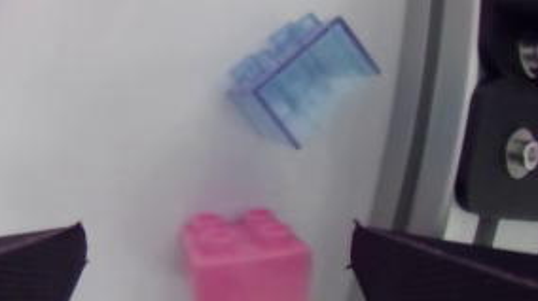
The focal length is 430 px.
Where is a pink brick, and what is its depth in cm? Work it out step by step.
Position in the image: (249, 267)
Edges: (187, 272), (309, 253)
Size in the image = √((309 - 187)² + (272 - 253)²) = 123 px
True size ≈ 3.1 cm
Distance = focal length · true size / size in the image = 430 · 3.1 / 123 = 10.8 cm
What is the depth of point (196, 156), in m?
0.132
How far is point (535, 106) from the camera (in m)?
0.103
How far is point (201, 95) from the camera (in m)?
0.131
